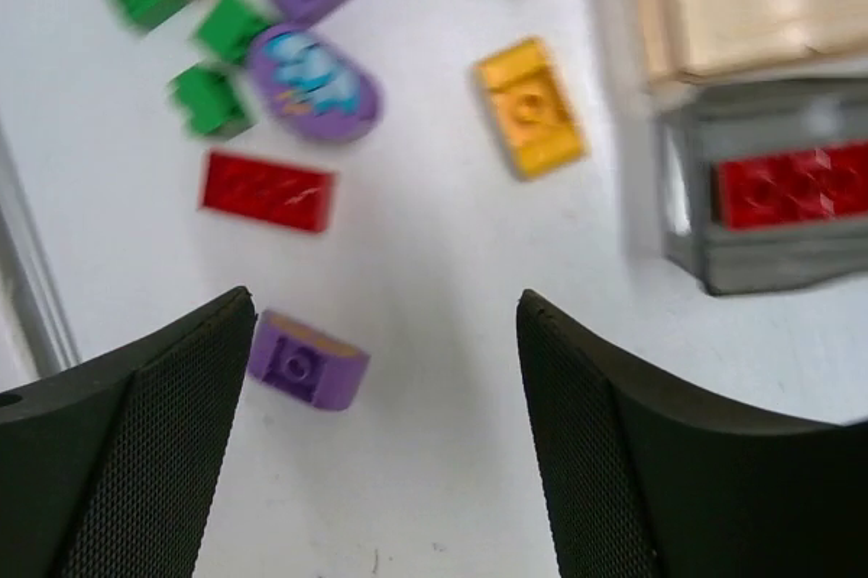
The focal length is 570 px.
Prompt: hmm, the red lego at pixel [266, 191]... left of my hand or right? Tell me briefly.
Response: Left, no doubt.

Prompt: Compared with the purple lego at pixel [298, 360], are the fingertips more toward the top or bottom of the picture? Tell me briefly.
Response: The fingertips are nearer the top of the picture than the purple lego at pixel [298, 360].

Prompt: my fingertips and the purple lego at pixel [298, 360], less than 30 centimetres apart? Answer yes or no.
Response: yes

